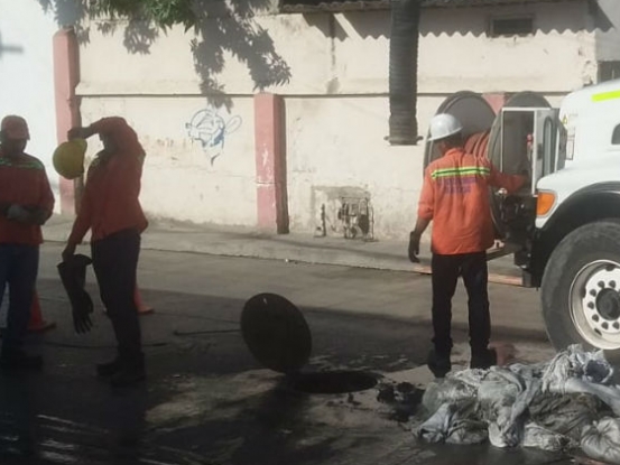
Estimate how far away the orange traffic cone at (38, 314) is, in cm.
910.2
